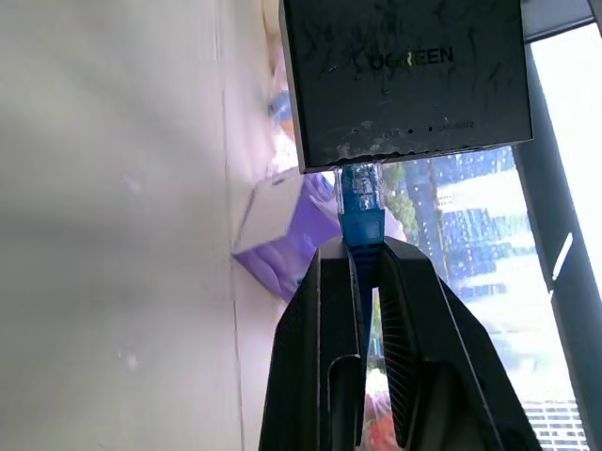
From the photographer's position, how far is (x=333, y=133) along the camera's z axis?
0.256 ft

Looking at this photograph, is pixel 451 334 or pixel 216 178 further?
pixel 216 178

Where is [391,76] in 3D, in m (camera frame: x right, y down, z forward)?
(0.020, -0.031, 0.077)

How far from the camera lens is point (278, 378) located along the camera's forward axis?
0.198 feet

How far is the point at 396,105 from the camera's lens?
7.7 cm

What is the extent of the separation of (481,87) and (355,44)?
0.03 m

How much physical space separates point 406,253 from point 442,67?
0.04 meters

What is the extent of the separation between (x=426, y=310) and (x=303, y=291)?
2.4cm

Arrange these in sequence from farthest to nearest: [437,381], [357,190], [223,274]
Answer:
1. [223,274]
2. [357,190]
3. [437,381]

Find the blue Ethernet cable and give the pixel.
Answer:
(361,226)

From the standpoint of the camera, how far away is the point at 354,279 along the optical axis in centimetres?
7.7

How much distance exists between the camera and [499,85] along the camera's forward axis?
77 mm

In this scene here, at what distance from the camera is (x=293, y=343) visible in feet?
0.21

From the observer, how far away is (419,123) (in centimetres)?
7.8

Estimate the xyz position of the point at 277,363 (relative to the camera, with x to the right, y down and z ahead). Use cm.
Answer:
(-0.3, 2.3, 6.3)

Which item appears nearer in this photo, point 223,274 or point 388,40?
point 388,40

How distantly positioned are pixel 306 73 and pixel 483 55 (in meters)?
0.04

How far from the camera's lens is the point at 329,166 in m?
0.08
